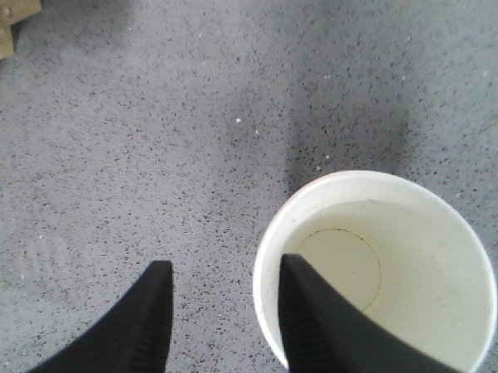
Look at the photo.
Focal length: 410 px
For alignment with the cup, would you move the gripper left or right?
right

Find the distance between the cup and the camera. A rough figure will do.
23 centimetres

